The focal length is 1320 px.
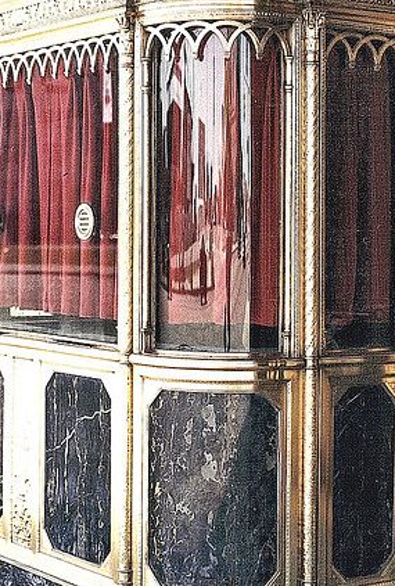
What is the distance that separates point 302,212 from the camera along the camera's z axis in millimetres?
4151

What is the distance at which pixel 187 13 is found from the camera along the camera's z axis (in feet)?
13.4

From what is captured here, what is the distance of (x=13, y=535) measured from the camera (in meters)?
4.87

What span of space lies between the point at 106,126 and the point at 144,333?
0.73 m

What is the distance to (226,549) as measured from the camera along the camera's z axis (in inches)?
162

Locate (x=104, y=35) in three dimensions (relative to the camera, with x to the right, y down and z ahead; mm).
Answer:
(-309, -858, 4363)

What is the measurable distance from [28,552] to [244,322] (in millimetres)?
1307

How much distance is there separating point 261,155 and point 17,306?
129cm

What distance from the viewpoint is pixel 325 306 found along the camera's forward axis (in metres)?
4.22

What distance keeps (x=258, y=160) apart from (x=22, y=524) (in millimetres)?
1663

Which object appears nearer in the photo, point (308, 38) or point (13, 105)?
point (308, 38)

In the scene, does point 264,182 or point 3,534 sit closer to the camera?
point 264,182

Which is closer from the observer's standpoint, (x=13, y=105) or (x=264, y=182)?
(x=264, y=182)

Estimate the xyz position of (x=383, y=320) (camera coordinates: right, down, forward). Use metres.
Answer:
(0.62, 0.09, 4.39)

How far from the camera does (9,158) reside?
4.95 m

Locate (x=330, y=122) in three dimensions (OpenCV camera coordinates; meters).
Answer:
(0.43, -0.55, 4.22)

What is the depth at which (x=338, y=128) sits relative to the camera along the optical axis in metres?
4.24

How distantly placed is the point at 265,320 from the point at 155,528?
75 centimetres

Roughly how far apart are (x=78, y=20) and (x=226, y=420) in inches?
56.7

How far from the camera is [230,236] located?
4.10 meters

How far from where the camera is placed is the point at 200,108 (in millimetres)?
4126
